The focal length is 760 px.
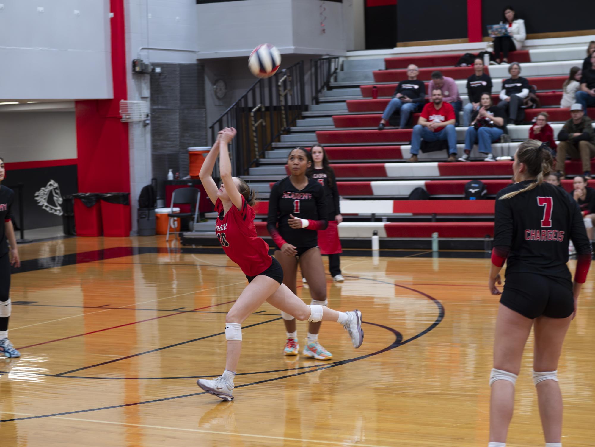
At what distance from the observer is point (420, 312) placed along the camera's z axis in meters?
8.06

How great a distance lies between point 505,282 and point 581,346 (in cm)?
318

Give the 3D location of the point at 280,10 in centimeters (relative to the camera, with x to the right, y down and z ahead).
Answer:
(-38, -483, 1714)

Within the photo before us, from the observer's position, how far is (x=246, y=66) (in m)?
19.2

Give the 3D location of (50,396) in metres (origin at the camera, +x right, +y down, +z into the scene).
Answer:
(-1.78, 1.24, 5.43)

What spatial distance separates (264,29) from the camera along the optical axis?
17312mm

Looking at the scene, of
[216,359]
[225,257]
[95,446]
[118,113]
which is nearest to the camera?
[95,446]

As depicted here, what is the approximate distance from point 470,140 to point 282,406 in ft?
32.9

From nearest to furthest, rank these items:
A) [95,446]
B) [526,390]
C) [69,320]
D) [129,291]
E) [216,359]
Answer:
[95,446] → [526,390] → [216,359] → [69,320] → [129,291]

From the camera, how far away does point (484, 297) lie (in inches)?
347

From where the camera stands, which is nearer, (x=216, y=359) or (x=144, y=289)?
(x=216, y=359)

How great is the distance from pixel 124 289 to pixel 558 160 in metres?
7.63

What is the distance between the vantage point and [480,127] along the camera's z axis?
14070 millimetres

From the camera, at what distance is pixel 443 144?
14.5 metres

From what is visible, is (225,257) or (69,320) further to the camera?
(225,257)

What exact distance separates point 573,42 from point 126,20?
996 centimetres

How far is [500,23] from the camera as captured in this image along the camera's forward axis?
16.9 meters

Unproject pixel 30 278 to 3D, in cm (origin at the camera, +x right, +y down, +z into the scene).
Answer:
(-404, 84, 1141)

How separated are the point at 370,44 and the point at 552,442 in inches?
720

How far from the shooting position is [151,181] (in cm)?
1728

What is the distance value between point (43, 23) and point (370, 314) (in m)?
10.3

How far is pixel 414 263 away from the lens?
11.6 meters
